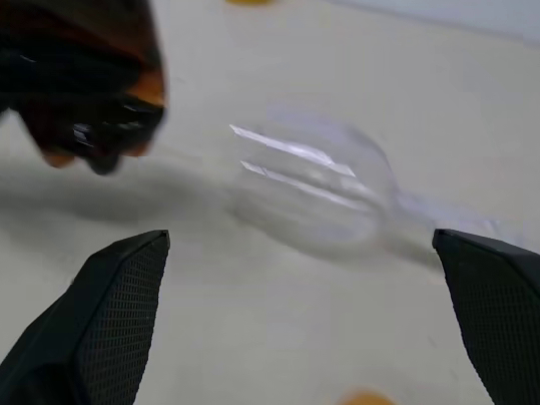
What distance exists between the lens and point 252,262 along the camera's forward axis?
232 millimetres

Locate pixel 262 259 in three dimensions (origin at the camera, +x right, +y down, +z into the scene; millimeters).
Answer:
(-4, 34, 234)

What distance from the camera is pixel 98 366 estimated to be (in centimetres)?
6.2

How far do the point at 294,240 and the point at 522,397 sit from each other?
0.595 ft

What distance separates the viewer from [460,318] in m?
0.089

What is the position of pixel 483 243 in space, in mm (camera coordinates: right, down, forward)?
(46, 9, 85)

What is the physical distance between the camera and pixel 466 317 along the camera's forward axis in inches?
3.42

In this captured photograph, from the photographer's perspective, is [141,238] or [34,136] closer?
[141,238]

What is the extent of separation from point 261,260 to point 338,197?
7.8cm

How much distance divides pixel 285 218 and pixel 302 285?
0.179ft

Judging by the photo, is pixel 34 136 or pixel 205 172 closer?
pixel 34 136

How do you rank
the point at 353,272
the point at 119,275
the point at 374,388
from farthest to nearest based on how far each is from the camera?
the point at 353,272
the point at 374,388
the point at 119,275

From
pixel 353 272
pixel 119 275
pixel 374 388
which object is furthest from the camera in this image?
pixel 353 272

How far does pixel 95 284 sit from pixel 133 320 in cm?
1.2

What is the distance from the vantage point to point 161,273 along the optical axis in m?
0.096

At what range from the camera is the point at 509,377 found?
0.072 metres

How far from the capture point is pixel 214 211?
0.261m

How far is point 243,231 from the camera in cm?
25.0

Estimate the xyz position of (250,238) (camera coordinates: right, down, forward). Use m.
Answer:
(-0.012, 0.022, 0.246)

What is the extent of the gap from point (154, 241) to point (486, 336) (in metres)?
0.074

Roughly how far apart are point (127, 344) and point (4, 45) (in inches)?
6.10

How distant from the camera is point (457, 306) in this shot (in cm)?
9.1

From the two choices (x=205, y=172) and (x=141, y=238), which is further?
(x=205, y=172)
